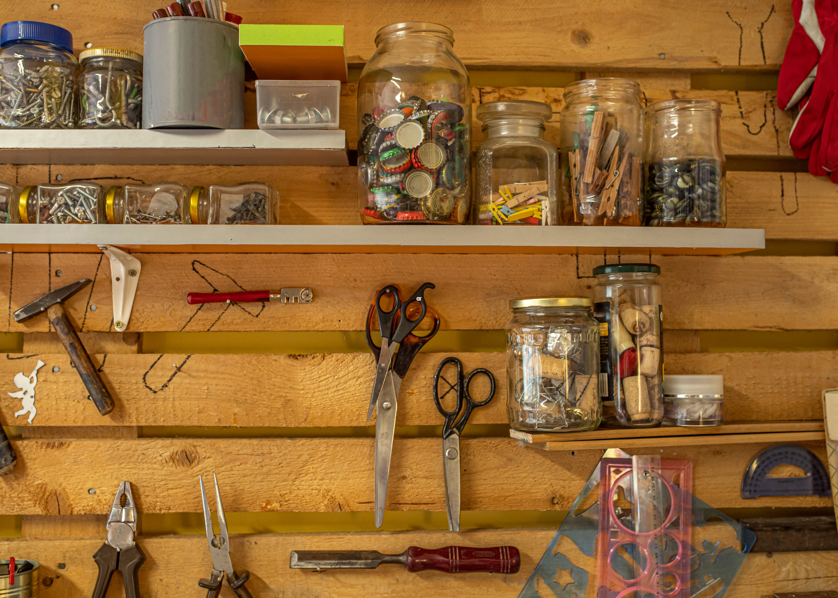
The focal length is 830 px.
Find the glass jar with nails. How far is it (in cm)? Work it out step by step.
Position in the image: (553, 365)
Endpoints: (550, 298), (555, 430)
Size in the image = sqrt((555 - 550)^2 + (430 - 298)^2) = 132 px
Real size ≈ 13.4 cm
Distance from the camera = focal length * real size / size in the image = 830 * 13.4 / 132 = 84.3 cm
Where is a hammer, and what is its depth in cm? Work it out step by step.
Position in the image: (70, 340)
Endpoints: (47, 293), (109, 412)
Size in the image = sqrt((109 - 47)^2 + (412 - 293)^2) = 134 px
Real size ≈ 14.4 cm
Distance from the camera = focal length * real size / size in the image = 830 * 14.4 / 134 = 89.2 cm
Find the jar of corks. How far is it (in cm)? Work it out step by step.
Position in the image: (630, 343)
Endpoints: (625, 264), (637, 426)
Size in the image = sqrt((637 - 625)^2 + (426 - 264)^2) = 162 px
Real size ≈ 16.9 cm
Distance from the camera = focal length * real size / size in the image = 830 * 16.9 / 162 = 86.6 cm
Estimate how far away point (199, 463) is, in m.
0.916
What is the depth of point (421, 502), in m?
0.919
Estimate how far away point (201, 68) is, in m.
0.823
